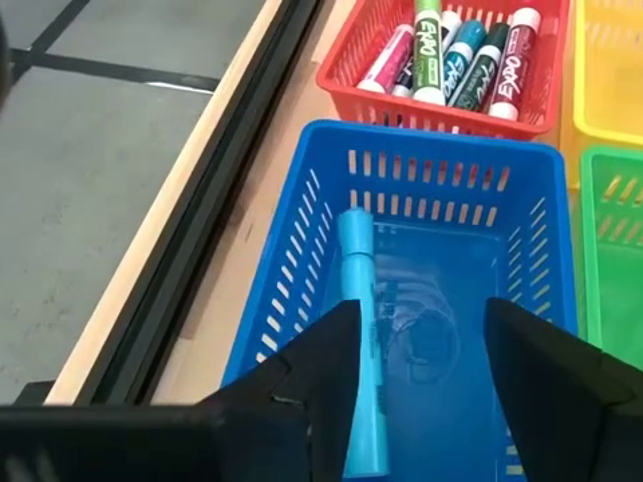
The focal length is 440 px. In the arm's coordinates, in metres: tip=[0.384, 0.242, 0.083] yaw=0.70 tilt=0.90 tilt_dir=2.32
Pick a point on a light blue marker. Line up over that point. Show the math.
Light blue marker: pixel (367, 439)
Going straight down, the gripper lands at: (425, 400)
Offset right in the image ≈ -0.023 m
Offset up in the image ≈ -0.018 m
Image right, in the arm's axes = (cos(yaw), sin(yaw)) = (cos(0.70), sin(0.70)) = (0.765, 0.644)
Image up, in the arm's axes = (-sin(yaw), cos(yaw)) = (-0.644, 0.765)
Move = offset right * image right + offset up * image up = -0.023 * (0.765, 0.644) + (-0.018) * (-0.644, 0.765) = (-0.006, -0.029) m
Goal = tip + move = (0.384, 0.242) + (-0.006, -0.029) = (0.378, 0.213) m
Distance to move = sqrt((-0.006)^2 + (-0.029)^2) = 0.030 m
Lined up before the move (within 0.02 m)? 0.030 >= 0.02, so no
